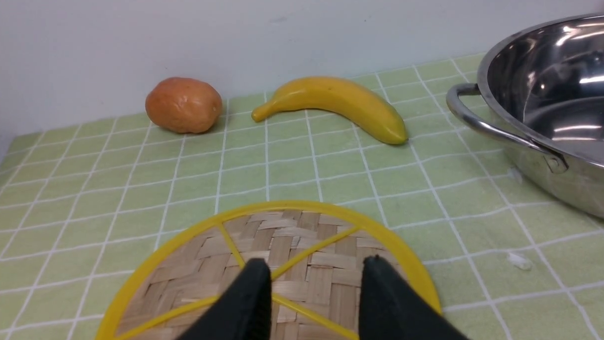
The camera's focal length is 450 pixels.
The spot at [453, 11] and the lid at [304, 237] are 0.347 metres apart.
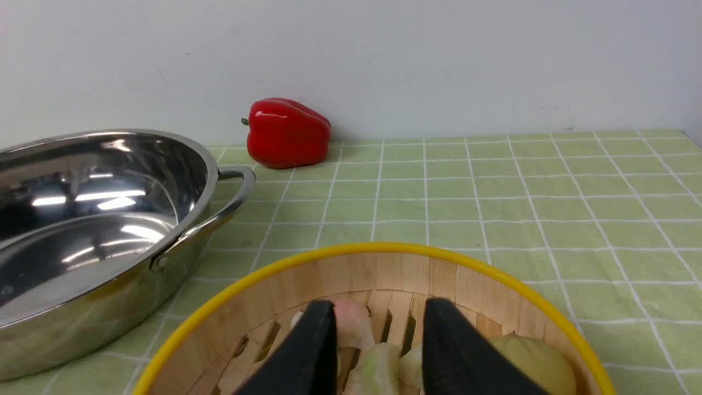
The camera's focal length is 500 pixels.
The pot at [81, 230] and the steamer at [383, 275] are 0.291 metres apart.
